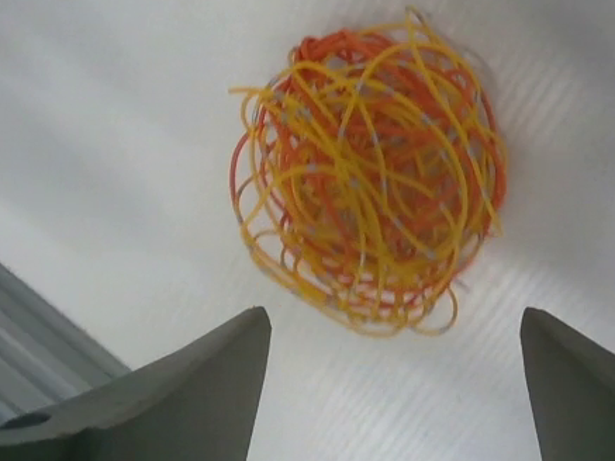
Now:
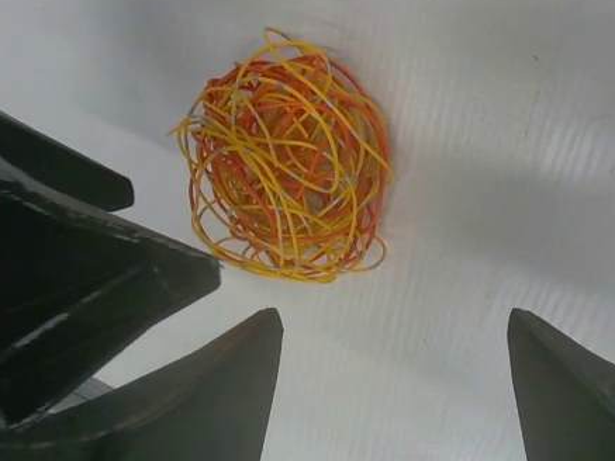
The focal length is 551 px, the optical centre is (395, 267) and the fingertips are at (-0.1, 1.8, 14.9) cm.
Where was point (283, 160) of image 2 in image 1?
[391, 202]
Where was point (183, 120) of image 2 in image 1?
[261, 88]
